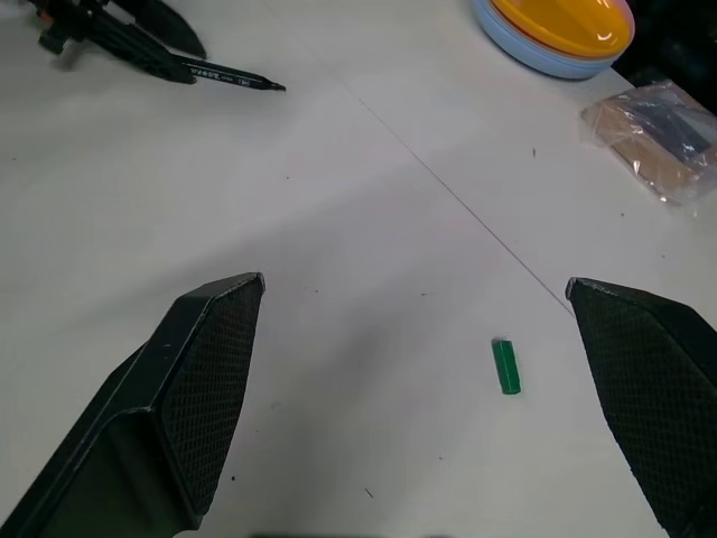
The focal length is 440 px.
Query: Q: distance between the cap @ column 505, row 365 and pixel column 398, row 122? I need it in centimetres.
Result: That's roughly 24.1 cm.
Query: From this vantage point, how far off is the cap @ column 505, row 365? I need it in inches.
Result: Depth: 11.0 in.
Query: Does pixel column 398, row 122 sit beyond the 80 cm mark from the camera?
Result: no
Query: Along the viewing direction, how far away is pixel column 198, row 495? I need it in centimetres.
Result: I'd say 6.8 cm.
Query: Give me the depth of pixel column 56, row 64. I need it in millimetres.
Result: Estimated at 304 mm.
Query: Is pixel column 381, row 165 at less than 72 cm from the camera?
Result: yes
